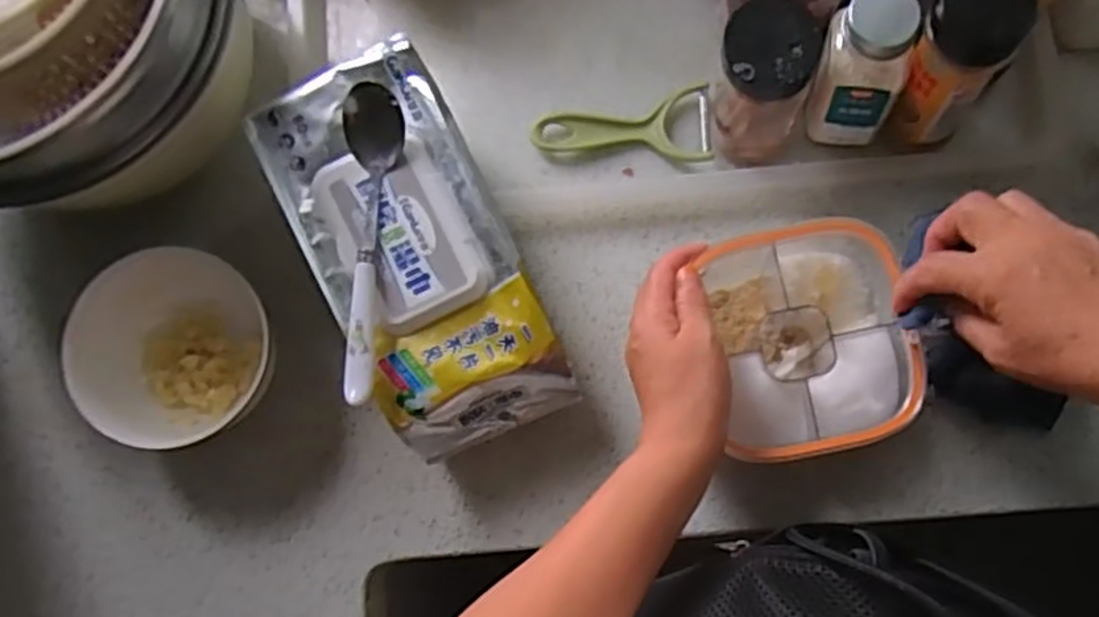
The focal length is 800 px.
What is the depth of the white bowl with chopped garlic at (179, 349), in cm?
52.5
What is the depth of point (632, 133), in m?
0.559
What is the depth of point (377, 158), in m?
0.445
